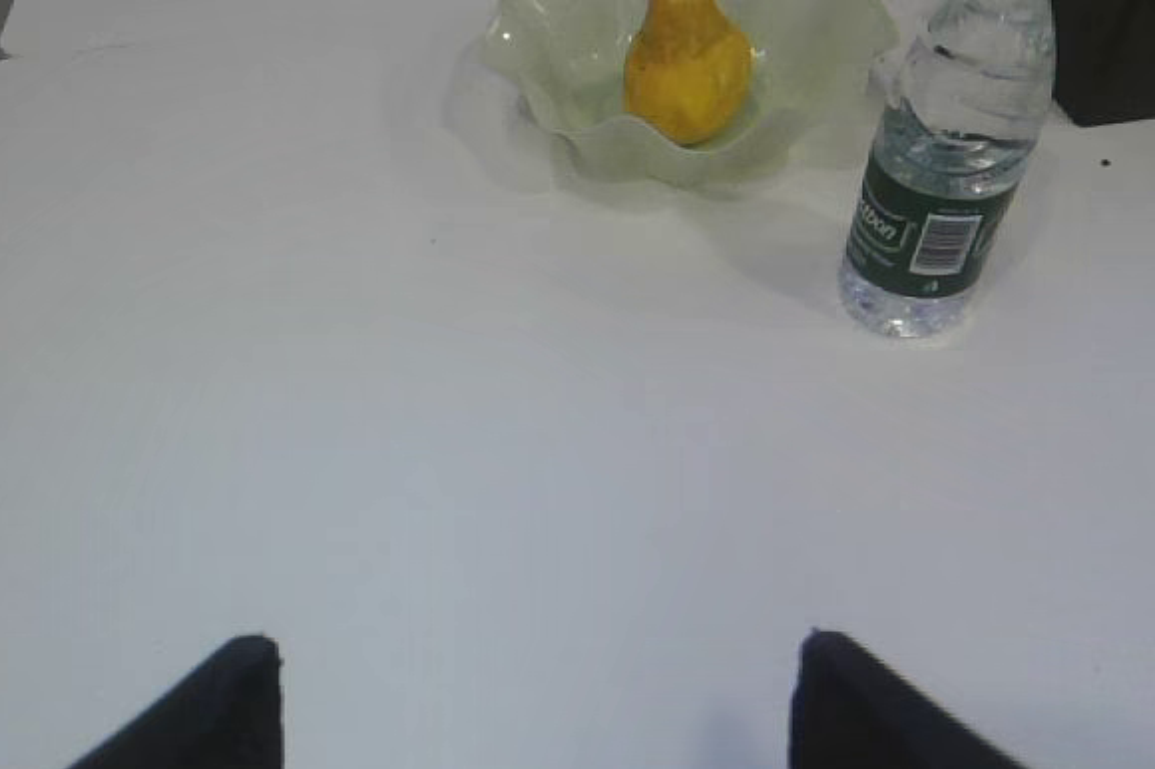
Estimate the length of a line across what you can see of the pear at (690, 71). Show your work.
Real span ≈ 6.5 cm
Endpoints: (625, 64), (750, 79)
Apparent span = √((750 − 625)² + (79 − 64)²) = 126 px
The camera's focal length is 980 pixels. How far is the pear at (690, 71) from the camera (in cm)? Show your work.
Depth = focal length × real span / apparent span = 980 × 6.5 / 126 = 50.6 cm
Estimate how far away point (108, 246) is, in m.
0.504
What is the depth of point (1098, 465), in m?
0.391
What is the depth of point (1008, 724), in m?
0.328
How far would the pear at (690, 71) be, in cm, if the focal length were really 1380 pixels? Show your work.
Depth = focal length × real span / apparent span = 1380 × 6.5 / 126 = 71.2 cm
